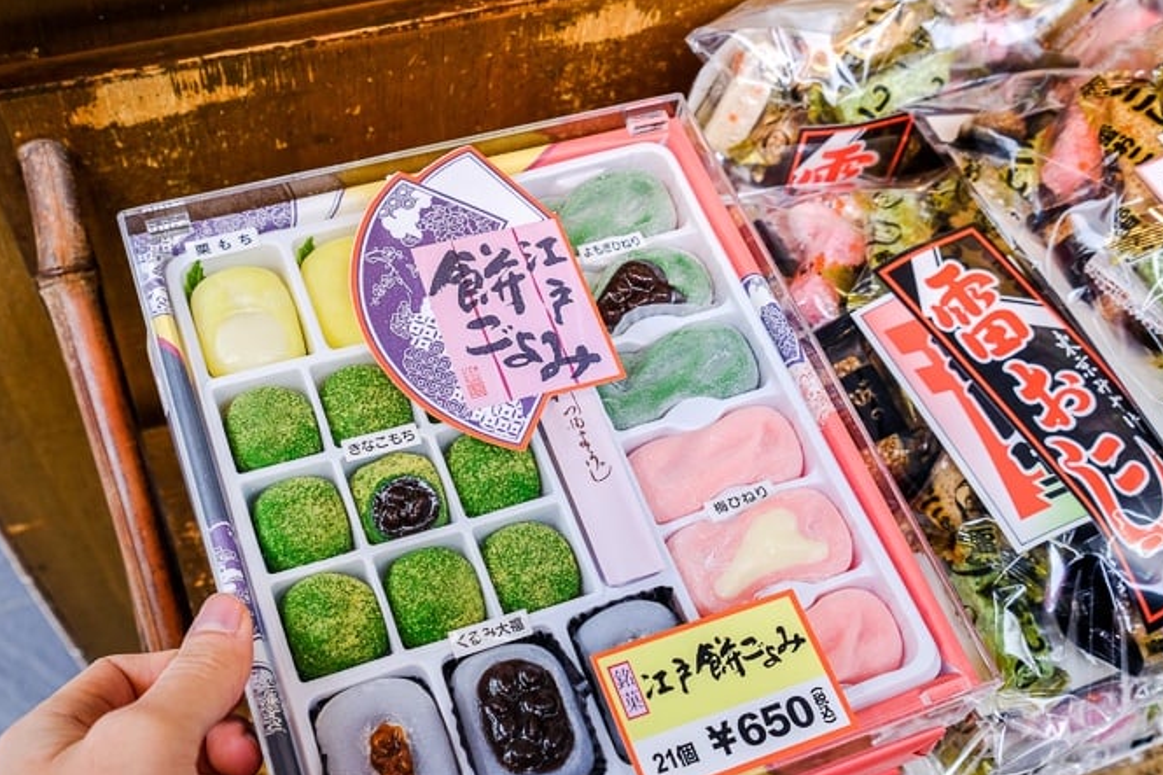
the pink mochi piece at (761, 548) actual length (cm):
5
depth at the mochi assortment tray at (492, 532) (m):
0.45
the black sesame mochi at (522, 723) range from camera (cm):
41
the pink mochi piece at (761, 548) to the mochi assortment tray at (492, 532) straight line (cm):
8
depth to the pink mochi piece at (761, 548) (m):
0.45
